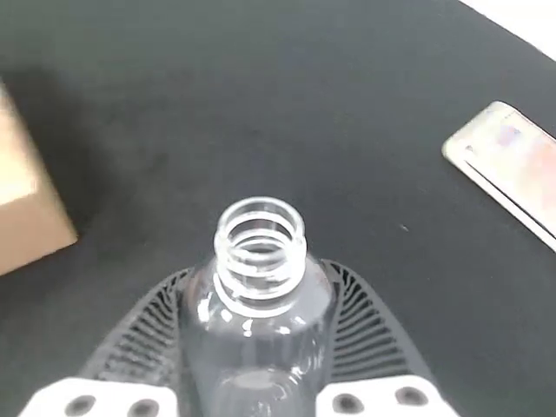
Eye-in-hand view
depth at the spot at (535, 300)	22cm
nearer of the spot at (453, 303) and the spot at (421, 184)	the spot at (453, 303)
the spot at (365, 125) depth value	27cm
